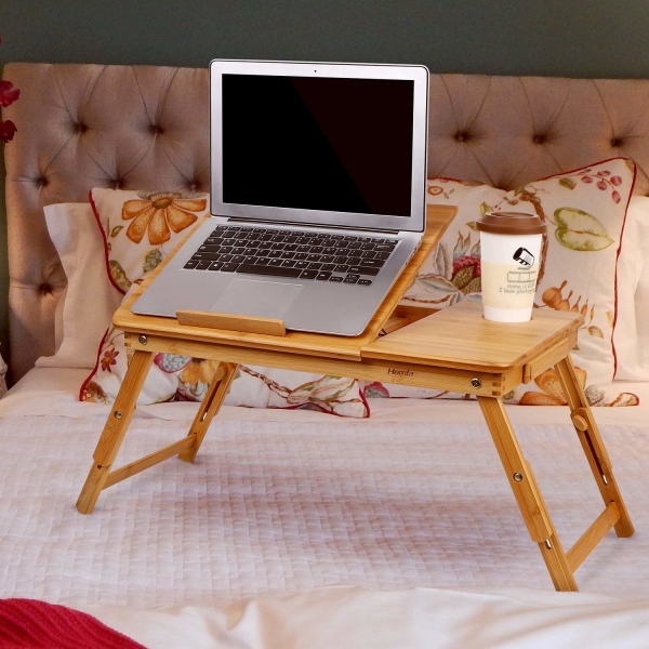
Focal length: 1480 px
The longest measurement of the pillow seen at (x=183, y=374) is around 0.58 metres.
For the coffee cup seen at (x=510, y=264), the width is 0.08 metres.
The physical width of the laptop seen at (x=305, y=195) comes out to 0.32 metres.
